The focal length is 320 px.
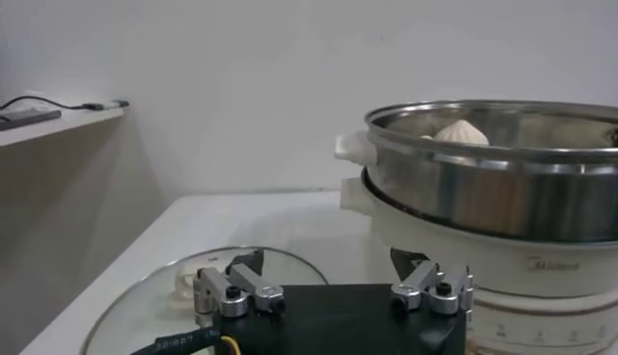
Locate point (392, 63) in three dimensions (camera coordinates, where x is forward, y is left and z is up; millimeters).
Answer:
(645, -164, 239)

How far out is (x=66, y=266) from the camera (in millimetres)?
838

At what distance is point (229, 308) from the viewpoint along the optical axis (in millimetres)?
153

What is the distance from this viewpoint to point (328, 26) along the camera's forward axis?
624mm

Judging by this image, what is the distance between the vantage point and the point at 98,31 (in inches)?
25.19

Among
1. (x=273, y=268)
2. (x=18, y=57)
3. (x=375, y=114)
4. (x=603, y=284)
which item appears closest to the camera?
(x=603, y=284)

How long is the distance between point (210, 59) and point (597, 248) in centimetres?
66.9

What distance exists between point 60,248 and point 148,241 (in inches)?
17.83

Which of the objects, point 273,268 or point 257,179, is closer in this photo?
point 273,268

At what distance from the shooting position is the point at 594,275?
250 mm

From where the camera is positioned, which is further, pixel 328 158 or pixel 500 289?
pixel 328 158

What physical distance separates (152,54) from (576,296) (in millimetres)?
766

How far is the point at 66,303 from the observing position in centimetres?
88.2

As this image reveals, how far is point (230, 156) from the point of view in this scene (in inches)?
28.57

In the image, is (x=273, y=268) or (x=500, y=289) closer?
(x=500, y=289)

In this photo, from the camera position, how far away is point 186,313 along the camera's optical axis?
39.2 cm

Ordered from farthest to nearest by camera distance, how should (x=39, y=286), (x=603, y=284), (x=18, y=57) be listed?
(x=39, y=286)
(x=18, y=57)
(x=603, y=284)

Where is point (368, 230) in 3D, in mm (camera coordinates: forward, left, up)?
(565, -100, -88)

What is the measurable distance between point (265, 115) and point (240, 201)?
7.73 inches

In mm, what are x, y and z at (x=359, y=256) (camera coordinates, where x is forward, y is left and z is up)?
(494, -74, -118)

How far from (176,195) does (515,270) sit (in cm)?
70.5

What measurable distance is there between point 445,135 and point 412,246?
0.20 m

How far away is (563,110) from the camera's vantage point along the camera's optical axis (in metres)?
0.41
